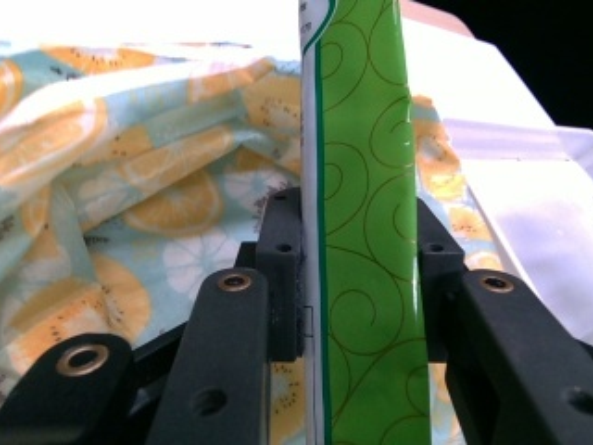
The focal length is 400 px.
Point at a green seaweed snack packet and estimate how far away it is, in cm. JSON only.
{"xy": [367, 351], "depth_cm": 7.7}
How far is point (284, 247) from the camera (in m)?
0.084
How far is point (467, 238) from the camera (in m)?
0.221
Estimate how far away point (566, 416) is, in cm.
4.7
